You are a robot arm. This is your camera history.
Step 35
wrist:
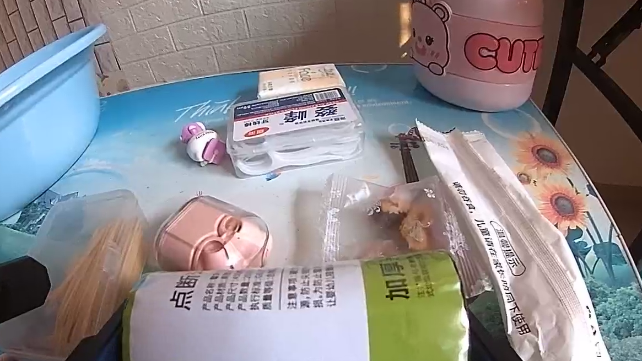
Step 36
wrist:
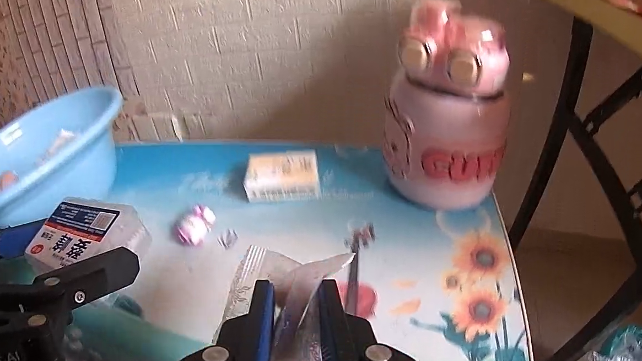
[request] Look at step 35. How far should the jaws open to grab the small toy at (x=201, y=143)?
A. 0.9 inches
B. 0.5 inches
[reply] A.
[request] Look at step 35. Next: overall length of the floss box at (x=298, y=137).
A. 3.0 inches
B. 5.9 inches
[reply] A.
